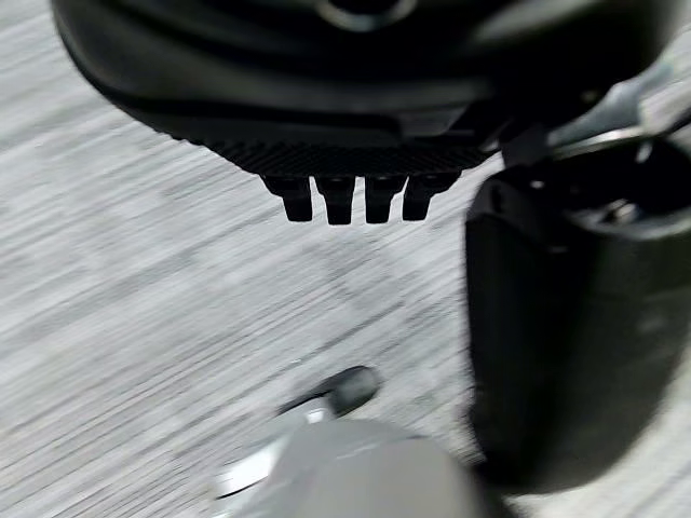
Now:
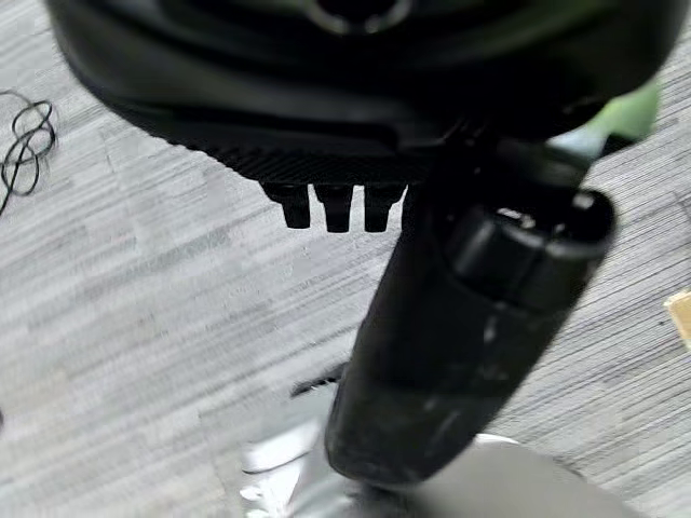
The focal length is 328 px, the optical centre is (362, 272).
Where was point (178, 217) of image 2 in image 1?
[137, 241]
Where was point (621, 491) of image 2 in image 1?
hidden
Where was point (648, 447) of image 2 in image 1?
hidden
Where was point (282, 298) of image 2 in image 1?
[257, 319]
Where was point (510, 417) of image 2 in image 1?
hidden
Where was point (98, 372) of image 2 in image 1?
[46, 421]
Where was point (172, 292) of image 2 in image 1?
[133, 323]
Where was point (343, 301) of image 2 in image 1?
[323, 316]
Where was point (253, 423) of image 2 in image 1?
[235, 455]
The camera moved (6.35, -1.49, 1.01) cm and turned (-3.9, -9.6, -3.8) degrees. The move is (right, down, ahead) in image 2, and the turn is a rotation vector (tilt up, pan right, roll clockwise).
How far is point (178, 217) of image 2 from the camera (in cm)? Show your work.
In image 1: (137, 241)
Lens distortion: small
With the camera's turn undone = (137, 241) rotated by (3.9, 9.6, 3.8) degrees = (211, 210)
Shift in x = 211 - 178 = 33 px
Pixels from centre = 211 - 362 = -151 px
Depth = (focal length * move right - pixels from centre * move ahead) / shift = (328 * 6.35 - (-151) * 1.01) / 33 = (2082.8 - (-152.51)) / 33 = 2235.31 / 33 = 67.7 cm
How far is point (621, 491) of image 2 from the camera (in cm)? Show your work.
In image 1: hidden, so can't triangulate
Depth by eye: about 54.3 cm
